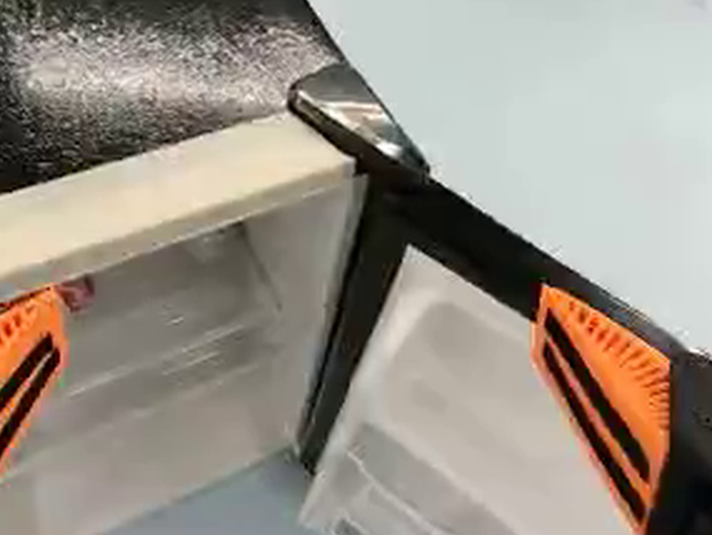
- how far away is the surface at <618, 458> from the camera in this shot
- 0.149 m
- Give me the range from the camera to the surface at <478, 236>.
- 0.341 m
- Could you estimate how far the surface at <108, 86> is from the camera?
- 0.353 m
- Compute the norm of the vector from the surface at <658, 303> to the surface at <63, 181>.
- 1.252 m
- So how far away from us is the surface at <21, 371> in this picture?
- 0.155 m
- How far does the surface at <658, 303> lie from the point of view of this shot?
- 1.300 m
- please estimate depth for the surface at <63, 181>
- 0.316 m
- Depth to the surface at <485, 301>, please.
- 0.359 m
